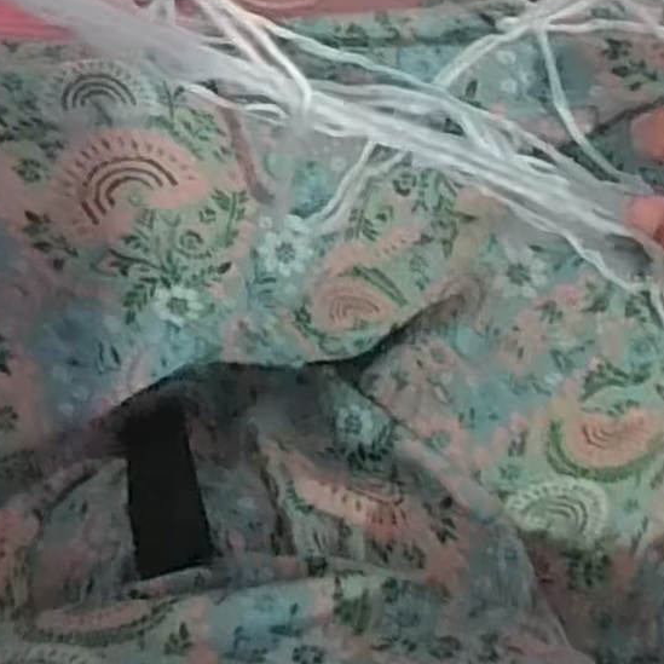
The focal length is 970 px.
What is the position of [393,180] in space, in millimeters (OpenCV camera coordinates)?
(27, -68, 431)

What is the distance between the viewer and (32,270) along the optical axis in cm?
42.6

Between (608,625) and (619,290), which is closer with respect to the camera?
(619,290)

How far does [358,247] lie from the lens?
1.456ft

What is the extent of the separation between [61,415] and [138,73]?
0.533ft

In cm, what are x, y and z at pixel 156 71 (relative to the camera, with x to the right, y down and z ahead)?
(-7.8, -11.6, 41.9)

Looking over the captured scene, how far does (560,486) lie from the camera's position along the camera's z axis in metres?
0.45

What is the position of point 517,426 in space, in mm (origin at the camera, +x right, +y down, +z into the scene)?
(82, 41, 443)

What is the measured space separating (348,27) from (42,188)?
161 millimetres

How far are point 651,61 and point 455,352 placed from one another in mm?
153

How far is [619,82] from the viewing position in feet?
1.37

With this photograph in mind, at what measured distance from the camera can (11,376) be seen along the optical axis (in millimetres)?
436

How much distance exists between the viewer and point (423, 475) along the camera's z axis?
1.509ft

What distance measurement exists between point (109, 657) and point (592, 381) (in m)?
0.23

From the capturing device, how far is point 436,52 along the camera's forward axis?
42.3 cm

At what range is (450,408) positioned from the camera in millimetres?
455

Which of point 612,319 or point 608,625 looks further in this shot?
point 608,625

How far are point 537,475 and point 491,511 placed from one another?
0.093ft

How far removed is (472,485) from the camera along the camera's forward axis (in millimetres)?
446

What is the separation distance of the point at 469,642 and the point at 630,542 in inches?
6.42

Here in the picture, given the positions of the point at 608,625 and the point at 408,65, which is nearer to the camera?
the point at 408,65
